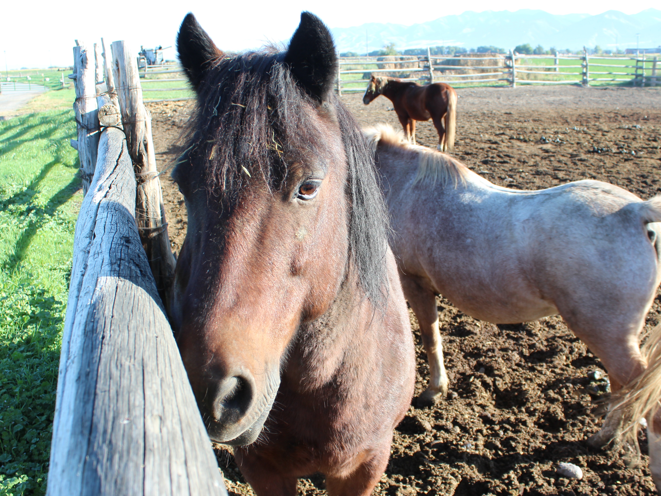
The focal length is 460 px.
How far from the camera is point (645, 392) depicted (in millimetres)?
2454

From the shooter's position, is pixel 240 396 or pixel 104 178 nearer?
pixel 240 396

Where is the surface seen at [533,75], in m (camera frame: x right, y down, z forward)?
(12.46, -10.54, 27.94)

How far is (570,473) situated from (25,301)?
426 cm

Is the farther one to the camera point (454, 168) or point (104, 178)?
point (454, 168)

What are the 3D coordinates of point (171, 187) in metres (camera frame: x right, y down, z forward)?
(-2.91, -1.10, 8.61)

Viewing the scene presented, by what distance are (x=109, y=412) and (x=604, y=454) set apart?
327 centimetres

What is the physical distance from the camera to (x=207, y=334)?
114 centimetres

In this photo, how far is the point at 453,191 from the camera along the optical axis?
3.47 metres

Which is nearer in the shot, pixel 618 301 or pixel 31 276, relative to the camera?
pixel 618 301

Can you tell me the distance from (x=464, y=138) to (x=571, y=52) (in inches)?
2226

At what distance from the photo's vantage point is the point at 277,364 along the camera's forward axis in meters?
1.32

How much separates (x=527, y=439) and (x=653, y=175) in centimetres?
632

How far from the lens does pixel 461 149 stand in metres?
9.98

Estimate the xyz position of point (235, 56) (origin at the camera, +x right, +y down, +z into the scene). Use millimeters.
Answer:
(-312, -634, 1562)

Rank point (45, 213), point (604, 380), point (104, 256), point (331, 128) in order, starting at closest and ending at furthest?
1. point (104, 256)
2. point (331, 128)
3. point (604, 380)
4. point (45, 213)

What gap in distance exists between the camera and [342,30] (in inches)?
89.0

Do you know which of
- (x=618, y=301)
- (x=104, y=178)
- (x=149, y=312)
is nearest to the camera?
(x=149, y=312)

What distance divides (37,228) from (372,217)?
5.38 m

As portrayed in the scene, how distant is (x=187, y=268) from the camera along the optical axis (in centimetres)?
141

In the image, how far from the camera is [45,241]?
543 cm

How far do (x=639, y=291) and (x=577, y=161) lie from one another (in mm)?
6567

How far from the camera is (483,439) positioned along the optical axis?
10.3ft
